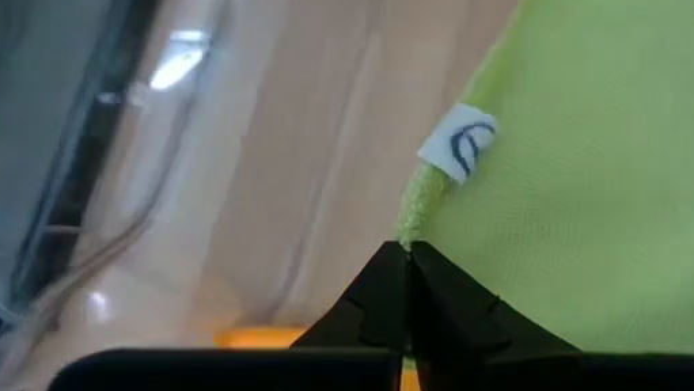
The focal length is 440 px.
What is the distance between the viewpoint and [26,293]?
264mm

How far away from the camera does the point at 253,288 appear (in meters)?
0.201

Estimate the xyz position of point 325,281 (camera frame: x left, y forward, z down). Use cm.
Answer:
(0.9, 18.4, 3.6)

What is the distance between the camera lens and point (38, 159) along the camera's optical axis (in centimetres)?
26.8

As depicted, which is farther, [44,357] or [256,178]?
[44,357]

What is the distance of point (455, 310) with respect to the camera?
0.070 meters

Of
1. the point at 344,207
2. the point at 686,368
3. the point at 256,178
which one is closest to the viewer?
the point at 686,368

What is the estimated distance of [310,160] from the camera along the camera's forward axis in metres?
0.199

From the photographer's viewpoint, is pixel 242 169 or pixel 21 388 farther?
pixel 21 388

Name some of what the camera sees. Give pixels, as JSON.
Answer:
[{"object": "small white tag", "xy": [458, 145]}]

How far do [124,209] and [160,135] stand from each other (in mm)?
47

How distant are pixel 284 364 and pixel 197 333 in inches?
7.71

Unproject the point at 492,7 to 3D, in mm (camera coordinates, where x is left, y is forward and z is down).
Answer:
(-58, 171, -75)

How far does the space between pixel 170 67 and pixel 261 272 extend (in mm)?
137

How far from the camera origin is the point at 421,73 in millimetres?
180

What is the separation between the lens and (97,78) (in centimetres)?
26.4

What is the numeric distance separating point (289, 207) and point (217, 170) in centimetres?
4.9

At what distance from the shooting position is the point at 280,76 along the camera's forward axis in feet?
0.710
